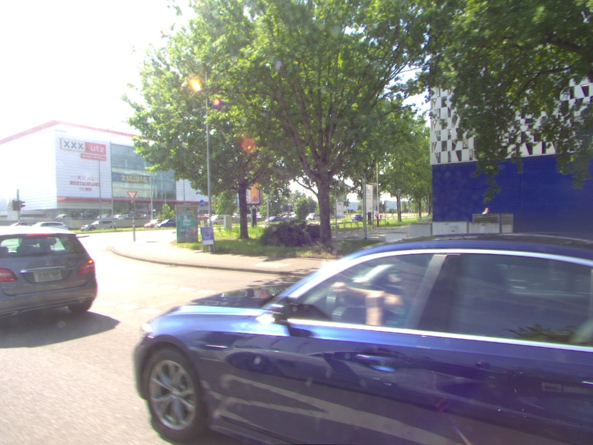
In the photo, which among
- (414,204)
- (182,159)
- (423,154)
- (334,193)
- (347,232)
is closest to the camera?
(182,159)

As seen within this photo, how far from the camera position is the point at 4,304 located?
17.5ft

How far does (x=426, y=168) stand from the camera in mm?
54939

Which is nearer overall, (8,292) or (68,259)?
(8,292)

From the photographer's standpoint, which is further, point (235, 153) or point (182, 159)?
point (182, 159)

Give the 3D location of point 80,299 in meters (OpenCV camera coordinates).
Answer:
(-3.54, 1.22, 6.11)

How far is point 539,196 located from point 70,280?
25531 mm

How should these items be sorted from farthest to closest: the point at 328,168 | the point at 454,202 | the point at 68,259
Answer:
the point at 454,202 → the point at 328,168 → the point at 68,259

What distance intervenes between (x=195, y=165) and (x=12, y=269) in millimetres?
23142

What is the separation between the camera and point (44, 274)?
5815mm

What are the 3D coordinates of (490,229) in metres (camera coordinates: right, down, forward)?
(6.17, 0.20, 11.34)

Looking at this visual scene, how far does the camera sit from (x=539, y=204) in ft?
74.5

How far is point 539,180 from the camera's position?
22696 millimetres

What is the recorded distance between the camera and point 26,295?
555cm

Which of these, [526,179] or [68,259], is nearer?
[68,259]

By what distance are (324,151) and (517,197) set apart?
15.5 meters

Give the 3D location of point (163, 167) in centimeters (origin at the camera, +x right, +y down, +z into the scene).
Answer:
(-915, -366, 2557)

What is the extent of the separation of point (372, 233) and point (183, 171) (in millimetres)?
14605

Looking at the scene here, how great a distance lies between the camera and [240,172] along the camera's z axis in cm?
2384

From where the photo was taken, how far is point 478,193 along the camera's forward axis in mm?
24729

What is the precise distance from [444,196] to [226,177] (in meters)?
15.4

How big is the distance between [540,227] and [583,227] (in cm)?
104

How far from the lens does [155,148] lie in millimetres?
24151
